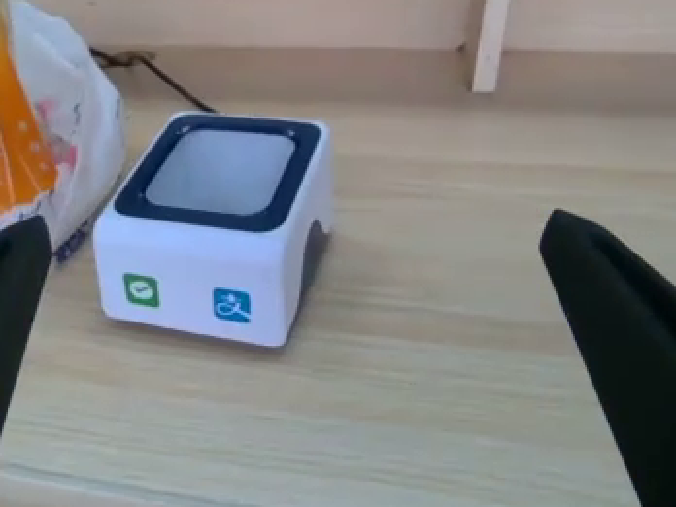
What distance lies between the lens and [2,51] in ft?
1.02

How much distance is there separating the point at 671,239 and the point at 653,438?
0.34m

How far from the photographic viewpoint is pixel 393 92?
562 millimetres

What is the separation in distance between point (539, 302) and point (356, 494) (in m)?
0.15

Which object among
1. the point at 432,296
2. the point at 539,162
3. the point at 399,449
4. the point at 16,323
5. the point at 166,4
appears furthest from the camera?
the point at 166,4

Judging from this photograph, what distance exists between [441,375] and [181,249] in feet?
0.45

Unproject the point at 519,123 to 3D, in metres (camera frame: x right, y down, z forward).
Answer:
(0.137, -0.100, 0.515)

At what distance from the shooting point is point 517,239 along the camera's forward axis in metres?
0.40

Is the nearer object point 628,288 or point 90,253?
point 628,288

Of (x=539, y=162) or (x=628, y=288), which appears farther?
(x=539, y=162)

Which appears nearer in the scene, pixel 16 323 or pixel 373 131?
pixel 16 323

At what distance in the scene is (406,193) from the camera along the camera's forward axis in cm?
43.5

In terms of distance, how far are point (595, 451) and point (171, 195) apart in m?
0.22

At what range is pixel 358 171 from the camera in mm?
455

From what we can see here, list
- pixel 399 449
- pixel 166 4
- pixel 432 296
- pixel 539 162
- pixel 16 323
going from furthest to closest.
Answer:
pixel 166 4 → pixel 539 162 → pixel 432 296 → pixel 399 449 → pixel 16 323

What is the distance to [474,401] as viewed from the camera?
0.981ft

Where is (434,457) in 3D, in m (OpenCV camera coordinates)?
(0.039, 0.086, 0.275)

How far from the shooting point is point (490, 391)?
30.3 centimetres

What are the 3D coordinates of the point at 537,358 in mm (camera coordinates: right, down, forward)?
(94, 51, 321)

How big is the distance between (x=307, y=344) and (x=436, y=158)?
0.21 metres

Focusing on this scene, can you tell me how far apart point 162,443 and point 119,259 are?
91 millimetres

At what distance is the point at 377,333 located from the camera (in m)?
0.33

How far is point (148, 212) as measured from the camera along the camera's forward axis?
0.30m
